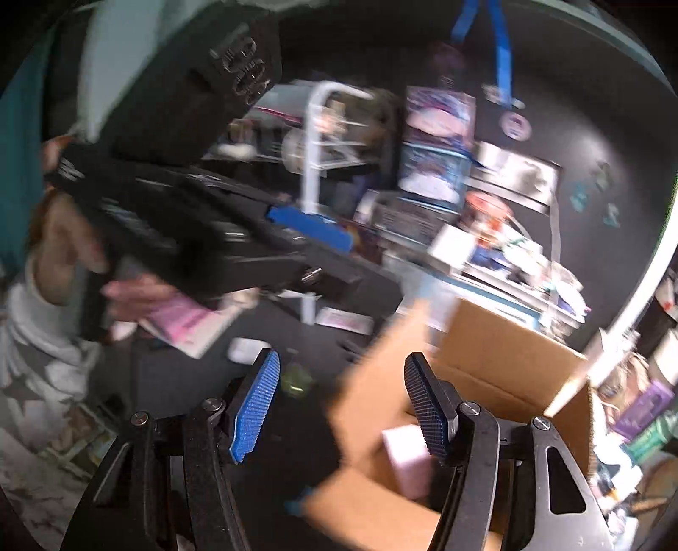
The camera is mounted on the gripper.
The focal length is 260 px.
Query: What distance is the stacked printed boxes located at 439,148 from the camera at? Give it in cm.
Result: About 28.7cm from the camera.
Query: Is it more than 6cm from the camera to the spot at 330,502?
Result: Yes.
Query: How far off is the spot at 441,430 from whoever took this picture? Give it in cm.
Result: 6.6cm, roughly.
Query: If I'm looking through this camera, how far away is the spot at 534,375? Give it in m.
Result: It's 0.176m away.
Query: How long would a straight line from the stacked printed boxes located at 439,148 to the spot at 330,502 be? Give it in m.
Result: That's roughly 0.378m.
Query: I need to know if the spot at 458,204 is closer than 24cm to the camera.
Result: No.
